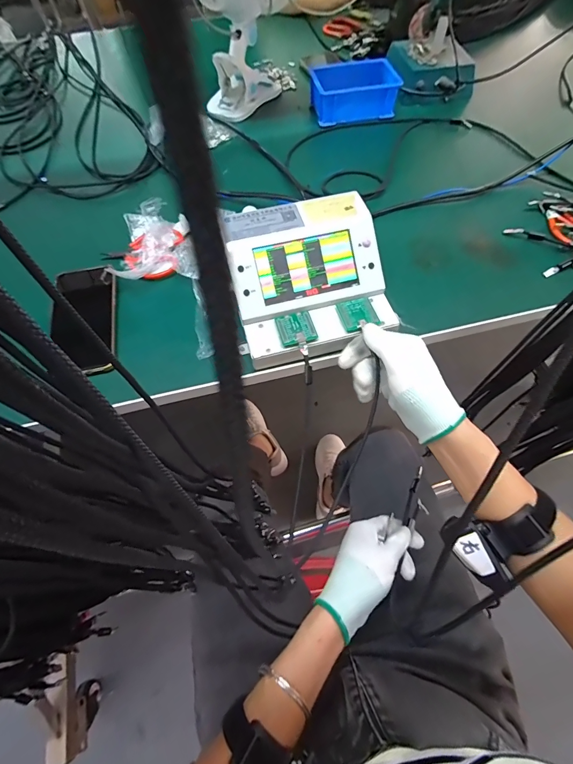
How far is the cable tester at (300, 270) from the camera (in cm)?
40.9
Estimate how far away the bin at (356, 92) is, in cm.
63.4
